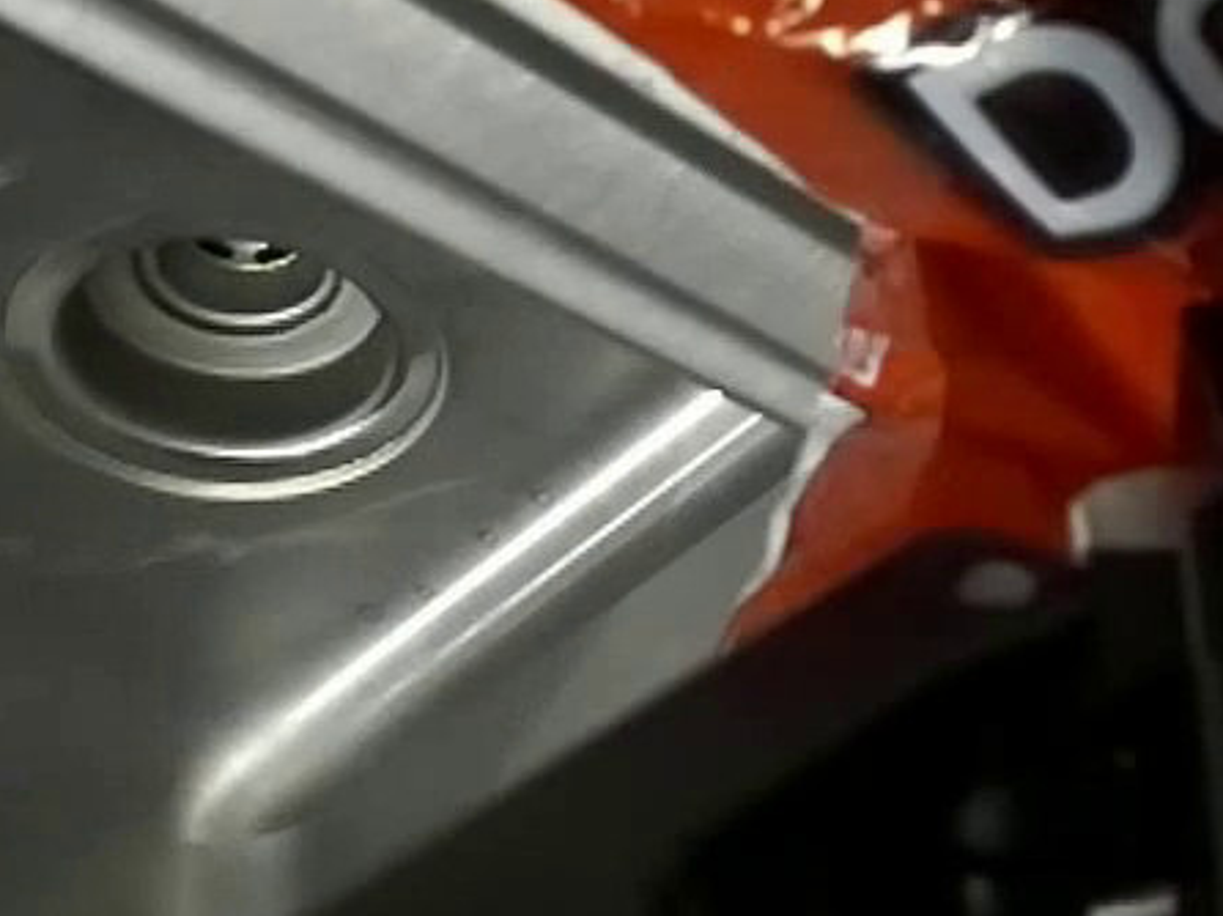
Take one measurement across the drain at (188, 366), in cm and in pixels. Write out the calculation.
Physical span: about 11.5 cm
Edge pixels: (1, 366), (442, 366)
Span in pixels = 442 - 1 = 441 px
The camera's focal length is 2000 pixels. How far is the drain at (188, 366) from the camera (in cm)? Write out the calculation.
Distance = focal length * physical span / span in pixels = 2000 * 11.5 / 441 = 52.2 cm
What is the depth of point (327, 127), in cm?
31.7
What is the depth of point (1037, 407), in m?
0.158
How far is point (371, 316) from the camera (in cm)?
55.9
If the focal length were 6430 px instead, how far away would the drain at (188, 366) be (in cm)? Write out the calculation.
Distance = focal length * physical span / span in pixels = 6430 * 11.5 / 441 = 167.7 cm
